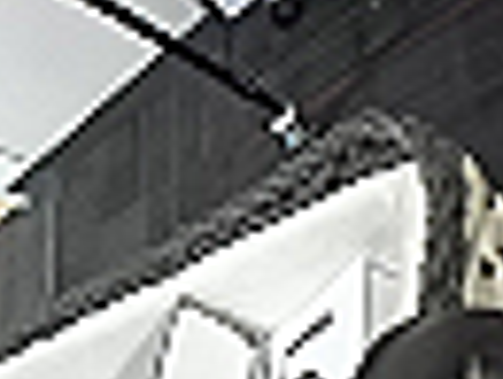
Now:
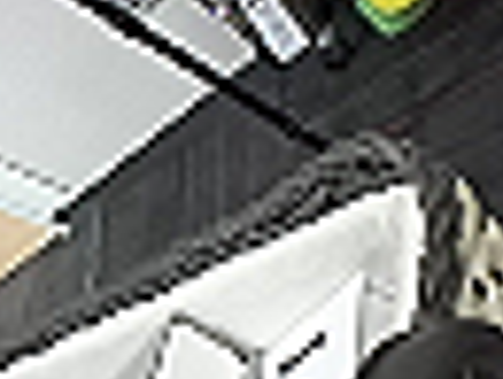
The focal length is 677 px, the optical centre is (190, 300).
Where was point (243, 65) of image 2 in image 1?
[192, 26]
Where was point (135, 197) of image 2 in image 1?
[90, 164]
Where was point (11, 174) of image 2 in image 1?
out of view
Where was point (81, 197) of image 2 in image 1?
[35, 166]
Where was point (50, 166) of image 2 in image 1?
[6, 136]
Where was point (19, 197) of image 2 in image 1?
out of view
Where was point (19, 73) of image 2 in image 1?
out of view
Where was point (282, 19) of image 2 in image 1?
out of view
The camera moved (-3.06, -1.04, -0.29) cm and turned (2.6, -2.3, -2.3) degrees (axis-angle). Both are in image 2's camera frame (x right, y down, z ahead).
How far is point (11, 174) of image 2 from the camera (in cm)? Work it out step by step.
In image 1: out of view, so can't triangulate
Depth by eye ≈ 203.8 cm
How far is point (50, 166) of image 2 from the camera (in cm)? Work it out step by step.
In image 1: (6, 136)
Lens distortion: small
With the camera's turn undone = (6, 136) rotated by (-2.6, 2.3, 2.3) degrees = (43, 163)
Parallax in x = 43 - 50 = -7 px, too small to triangulate
Depth by eye ≈ 201.5 cm
